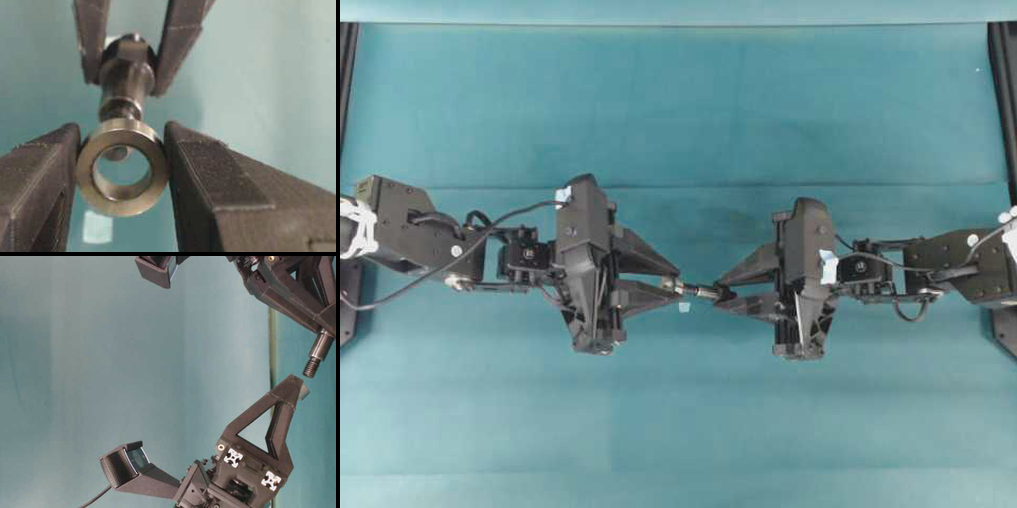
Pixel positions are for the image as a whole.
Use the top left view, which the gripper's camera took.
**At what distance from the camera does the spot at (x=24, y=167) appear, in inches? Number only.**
4.1

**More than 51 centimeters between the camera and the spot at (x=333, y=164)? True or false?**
False

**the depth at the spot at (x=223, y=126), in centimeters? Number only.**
26.9

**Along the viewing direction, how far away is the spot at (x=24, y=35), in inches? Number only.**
10.3

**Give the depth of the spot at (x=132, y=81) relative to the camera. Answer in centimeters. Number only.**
13.7

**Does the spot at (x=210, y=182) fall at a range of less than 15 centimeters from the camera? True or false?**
True

